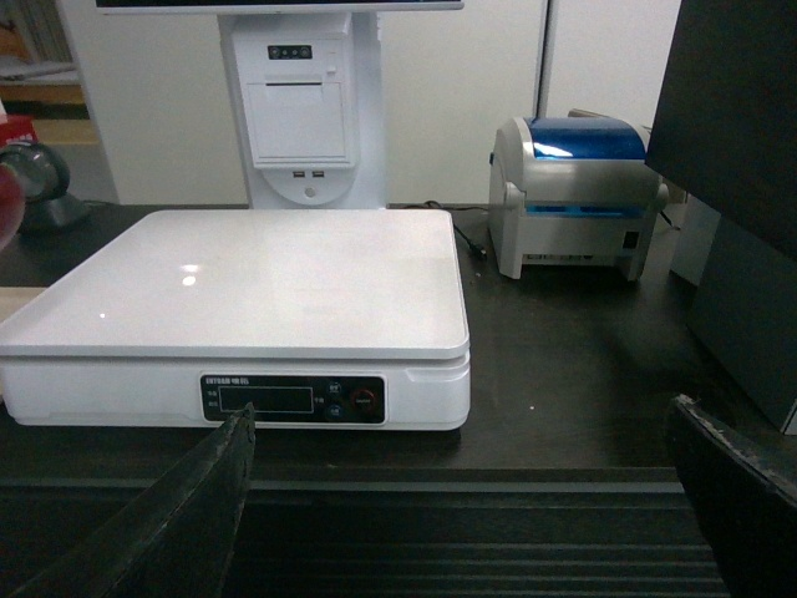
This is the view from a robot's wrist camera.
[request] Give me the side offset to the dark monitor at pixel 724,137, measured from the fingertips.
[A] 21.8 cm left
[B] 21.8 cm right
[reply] [B] 21.8 cm right
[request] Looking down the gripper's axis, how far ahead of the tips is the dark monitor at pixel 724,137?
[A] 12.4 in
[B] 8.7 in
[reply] [A] 12.4 in
